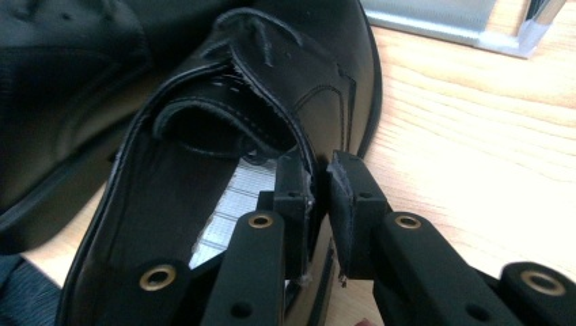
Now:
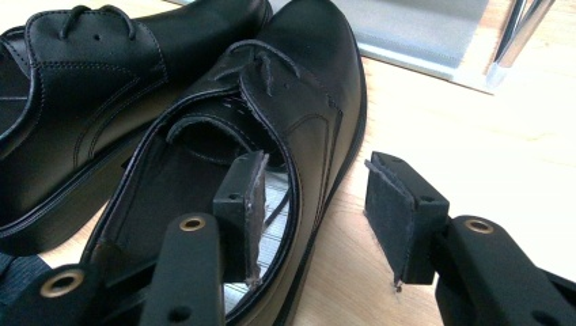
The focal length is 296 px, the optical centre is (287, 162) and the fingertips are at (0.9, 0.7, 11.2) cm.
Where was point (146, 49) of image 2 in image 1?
[124, 30]
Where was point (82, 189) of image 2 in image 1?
[65, 186]
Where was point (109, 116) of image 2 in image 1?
[87, 107]
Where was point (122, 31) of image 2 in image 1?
[97, 9]
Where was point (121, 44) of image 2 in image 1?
[95, 24]
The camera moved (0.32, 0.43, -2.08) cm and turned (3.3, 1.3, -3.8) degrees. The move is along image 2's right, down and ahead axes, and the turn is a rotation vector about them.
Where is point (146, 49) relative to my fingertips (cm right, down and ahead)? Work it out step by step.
Same point in image 1: (124, 30)
Lens distortion: small, but the point shifts too little to triangulate reliably
Depth by eye ≈ 20.5 cm
Right of the camera ≈ -9.9 cm
Down from the camera ≈ -7.9 cm
From the fingertips = (right, down, depth) - fingertips = (-9.9, -7.9, 20.5) - (0.9, 0.7, 11.2) = (-10.8, -8.6, 9.3) cm
If I closed now, would that point be between the fingertips? no
